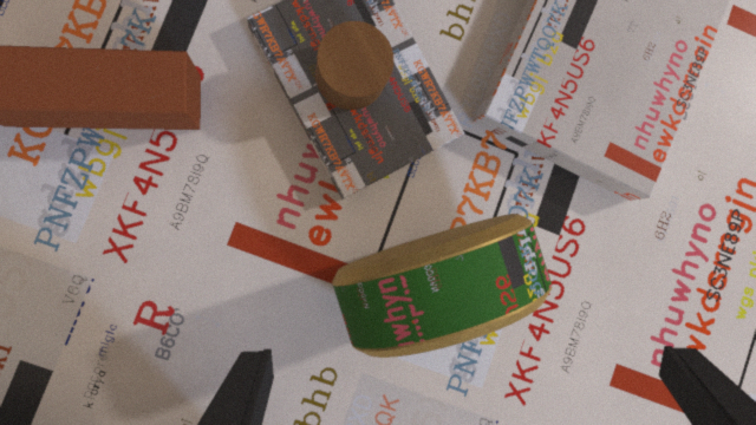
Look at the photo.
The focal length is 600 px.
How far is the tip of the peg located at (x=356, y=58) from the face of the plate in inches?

1

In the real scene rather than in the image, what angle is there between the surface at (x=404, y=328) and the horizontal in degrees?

35

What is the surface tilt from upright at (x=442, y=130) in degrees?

90

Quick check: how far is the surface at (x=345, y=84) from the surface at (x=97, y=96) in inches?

4

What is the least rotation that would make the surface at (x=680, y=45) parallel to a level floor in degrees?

0

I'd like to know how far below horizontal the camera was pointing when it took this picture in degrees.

82

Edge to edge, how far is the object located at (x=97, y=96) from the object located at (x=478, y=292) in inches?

3

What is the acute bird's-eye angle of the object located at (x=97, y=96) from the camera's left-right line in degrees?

1

